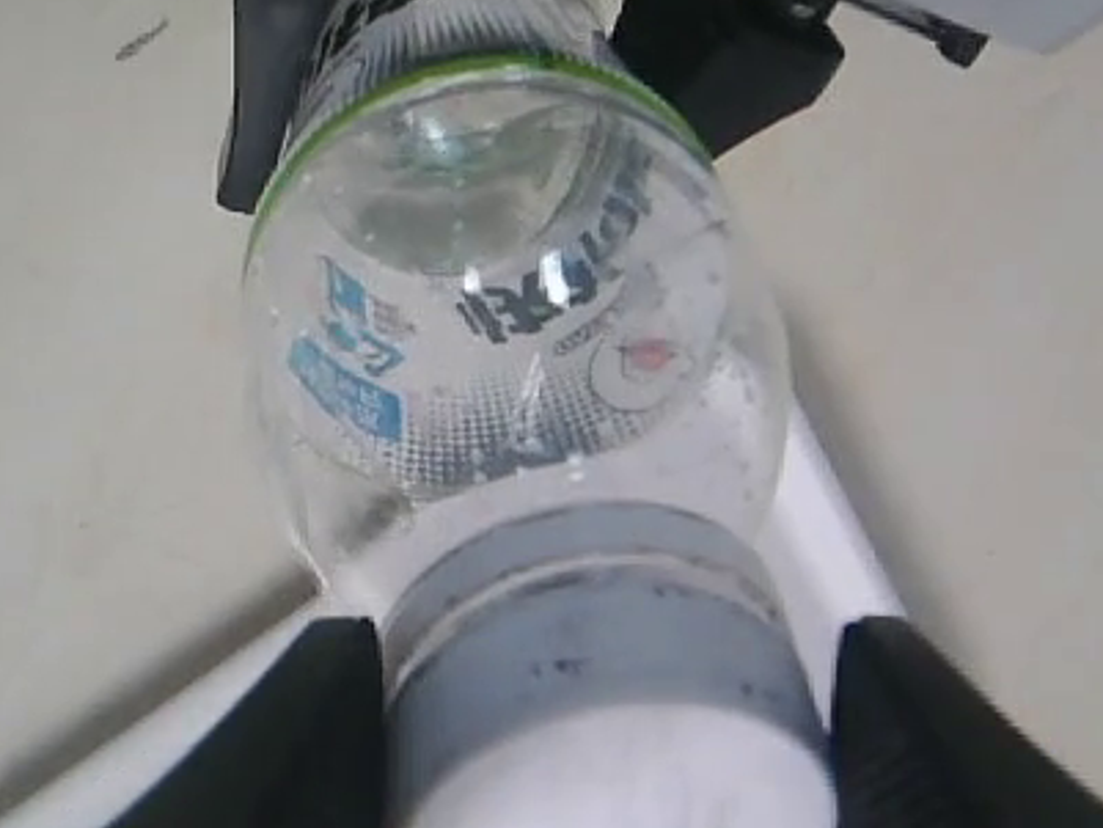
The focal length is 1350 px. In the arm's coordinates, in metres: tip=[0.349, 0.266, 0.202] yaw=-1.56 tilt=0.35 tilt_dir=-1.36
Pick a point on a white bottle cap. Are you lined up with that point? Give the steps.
White bottle cap: at (606, 812)
Spot straight below the gripper: (271, 224)
Offset right in the picture ≈ -0.009 m (measured in the arm's xy plane; from this camera angle, the point appears right of the landing spot)
Offset up in the picture ≈ 0.009 m (measured in the arm's xy plane; from this camera angle, the point appears below the landing spot)
Picture right, in the arm's axes = (cos(yaw), sin(yaw)) = (cos(-1.56), sin(-1.56)) = (0.011, -1.000)
Picture up, in the arm's axes = (-sin(yaw), cos(yaw)) = (1.000, 0.011)
Move = offset right · picture right + offset up · picture up = -0.009 · (0.011, -1.000) + 0.009 · (1.000, 0.011) = (0.009, 0.009) m
Target = tip + move = (0.349, 0.266) + (0.009, 0.009) = (0.358, 0.275) m
Distance to move = √(0.009² + 0.009²) = 0.013 m
Lined up (within 0.02 m)? 0.013 < 0.02, so yes
